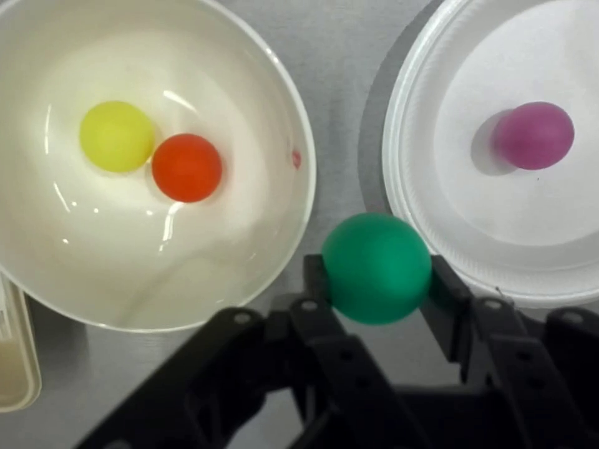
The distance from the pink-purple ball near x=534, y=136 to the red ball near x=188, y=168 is 19.2cm.
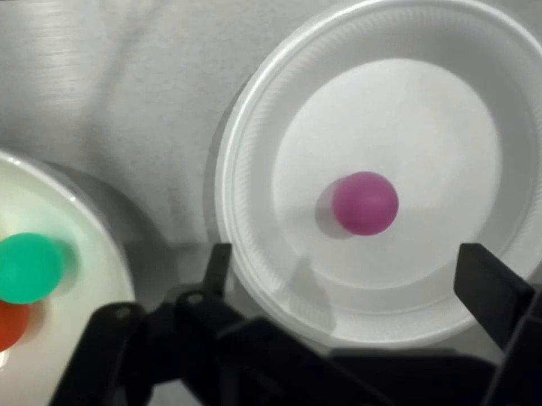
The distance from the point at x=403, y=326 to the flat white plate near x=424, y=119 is 14.1cm.
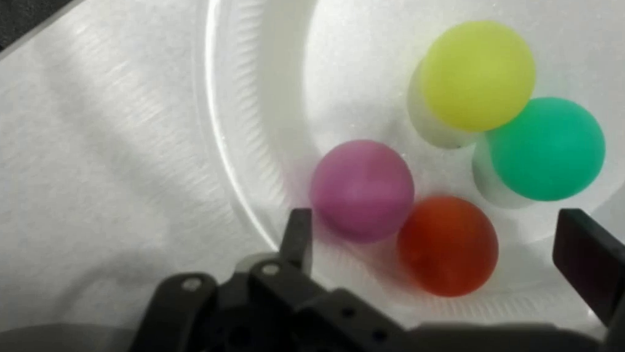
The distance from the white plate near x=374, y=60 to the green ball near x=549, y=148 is 7.4cm.
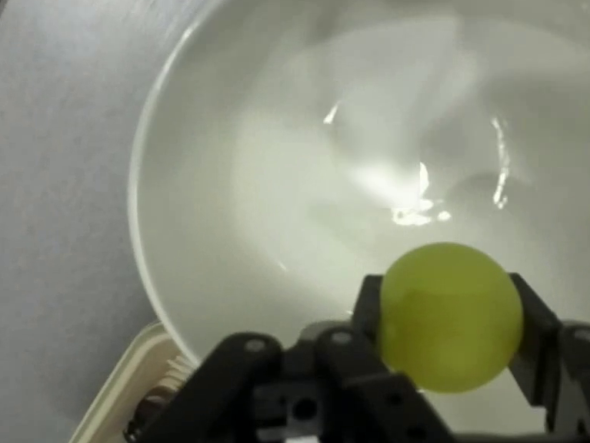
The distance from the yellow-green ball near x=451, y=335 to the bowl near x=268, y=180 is 9.7cm.
